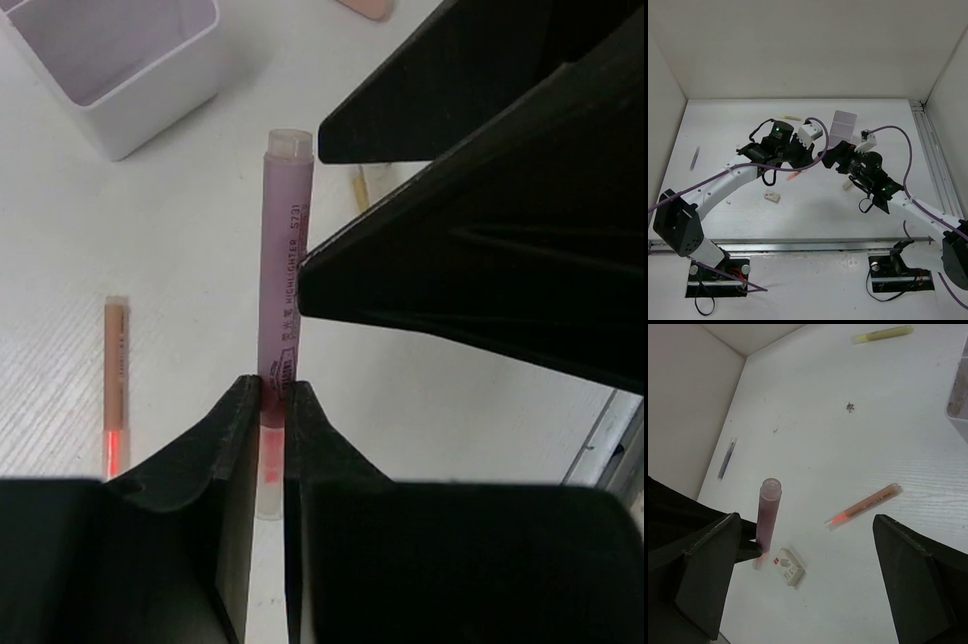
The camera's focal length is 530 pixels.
How far apart, point to point, are point (126, 31) and point (9, 224)? Answer in m.
Roughly 0.135m
Which one is deeper in the image, point (617, 78) or point (272, 29)?
Point (272, 29)
the depth at point (406, 120)? Answer in m.
Roughly 0.165m
I'd like the distance from the camera to point (9, 224). Answer in m.
Roughly 0.309m
What depth does the camera see point (126, 31) at? Answer in m.
Roughly 0.299m
Distance of point (515, 372) from the lens? Answer in m.
Roughly 0.355m
Find the depth of point (14, 89). Answer in m.
Roughly 0.318m
Can you measure point (406, 120) to point (14, 89)? Answer in m.
Roughly 0.280m
